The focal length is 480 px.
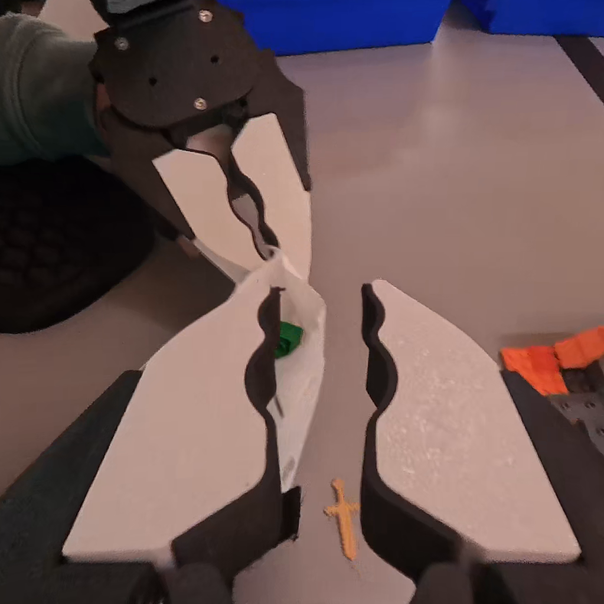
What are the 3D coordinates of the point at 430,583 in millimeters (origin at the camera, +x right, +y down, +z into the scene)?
(16, 35, 56)

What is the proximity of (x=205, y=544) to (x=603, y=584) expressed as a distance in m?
0.052

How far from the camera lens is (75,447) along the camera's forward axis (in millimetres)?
78

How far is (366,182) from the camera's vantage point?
37.6 cm

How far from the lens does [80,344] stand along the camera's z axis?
0.268 m

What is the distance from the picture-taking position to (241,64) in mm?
232

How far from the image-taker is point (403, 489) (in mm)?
69

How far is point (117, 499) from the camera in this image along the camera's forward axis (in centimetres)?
6.9

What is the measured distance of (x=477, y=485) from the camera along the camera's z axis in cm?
6.9

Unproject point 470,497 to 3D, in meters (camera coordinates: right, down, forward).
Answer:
(0.025, 0.029, 0.068)

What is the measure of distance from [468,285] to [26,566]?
302 millimetres

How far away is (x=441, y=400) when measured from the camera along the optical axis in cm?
8.6

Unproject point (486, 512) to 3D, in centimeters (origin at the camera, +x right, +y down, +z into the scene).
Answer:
(2.6, 3.0, 6.5)

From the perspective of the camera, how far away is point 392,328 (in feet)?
0.347
